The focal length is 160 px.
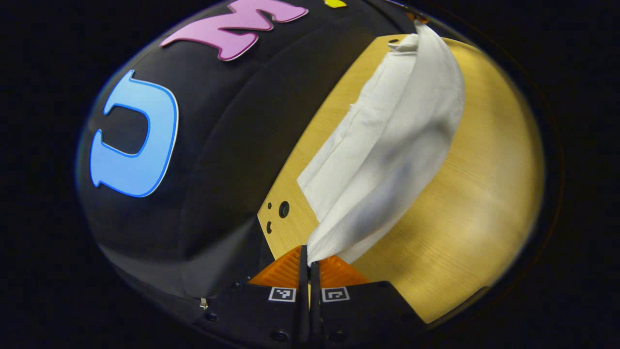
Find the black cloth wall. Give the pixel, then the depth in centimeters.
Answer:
(218, 160), 33.8 centimeters

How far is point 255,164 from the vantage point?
0.432 meters

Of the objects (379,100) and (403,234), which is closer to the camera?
(403,234)

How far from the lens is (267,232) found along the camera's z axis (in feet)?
1.529

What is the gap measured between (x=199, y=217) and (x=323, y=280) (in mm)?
450

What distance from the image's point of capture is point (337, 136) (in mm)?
360

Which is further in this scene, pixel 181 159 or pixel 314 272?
pixel 181 159

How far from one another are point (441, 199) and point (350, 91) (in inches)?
15.61

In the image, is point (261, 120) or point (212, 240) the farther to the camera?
point (212, 240)

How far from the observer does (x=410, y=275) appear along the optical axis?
0.491ft

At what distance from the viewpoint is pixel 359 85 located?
1.183 ft

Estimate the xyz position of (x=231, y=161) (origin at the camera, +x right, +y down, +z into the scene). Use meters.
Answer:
(-0.206, -0.049, 0.368)

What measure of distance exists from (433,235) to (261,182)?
480 mm

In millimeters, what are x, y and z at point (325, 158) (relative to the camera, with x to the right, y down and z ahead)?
(37, -52, 372)

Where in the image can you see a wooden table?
[474, 213]

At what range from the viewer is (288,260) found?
0.106 meters

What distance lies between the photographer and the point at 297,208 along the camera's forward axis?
0.399 meters

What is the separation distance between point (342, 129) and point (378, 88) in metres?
0.155

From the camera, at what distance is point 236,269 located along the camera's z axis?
0.451 meters
